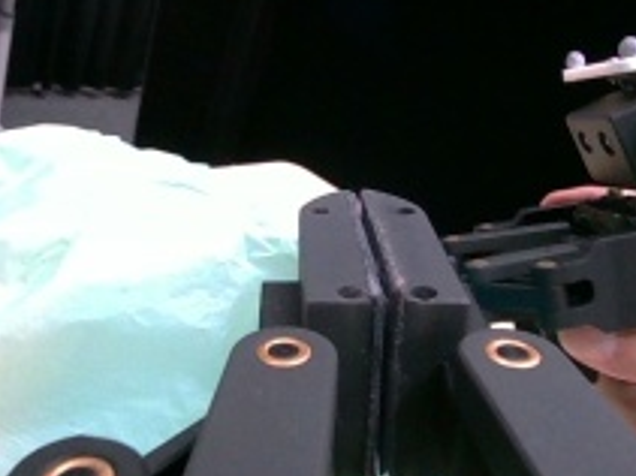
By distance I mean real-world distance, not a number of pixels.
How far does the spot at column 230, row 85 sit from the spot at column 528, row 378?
Approx. 167.1 cm
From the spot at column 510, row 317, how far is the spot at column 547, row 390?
Approx. 14.6 cm
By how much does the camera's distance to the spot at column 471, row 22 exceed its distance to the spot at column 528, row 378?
Approx. 126.2 cm
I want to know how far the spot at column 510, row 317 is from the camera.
Approx. 20.8 cm
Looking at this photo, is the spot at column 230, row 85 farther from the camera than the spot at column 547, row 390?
Yes
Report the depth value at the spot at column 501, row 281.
Approx. 20.6 cm
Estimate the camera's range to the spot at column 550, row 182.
Approx. 125.0 cm
